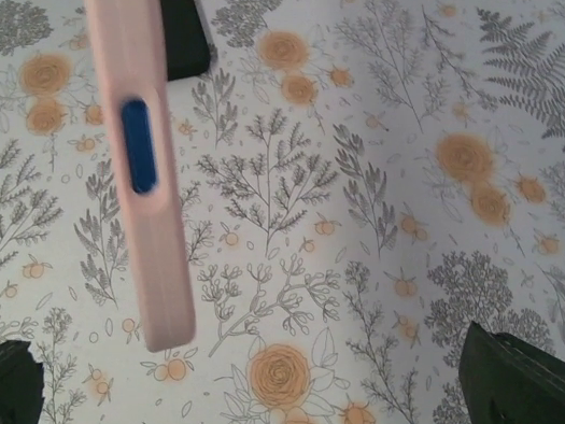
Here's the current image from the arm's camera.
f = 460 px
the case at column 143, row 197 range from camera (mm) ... 89
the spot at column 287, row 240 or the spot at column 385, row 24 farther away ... spot at column 385, row 24
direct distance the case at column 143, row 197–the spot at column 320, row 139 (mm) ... 286
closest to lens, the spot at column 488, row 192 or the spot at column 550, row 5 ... spot at column 488, row 192
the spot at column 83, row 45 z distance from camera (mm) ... 369
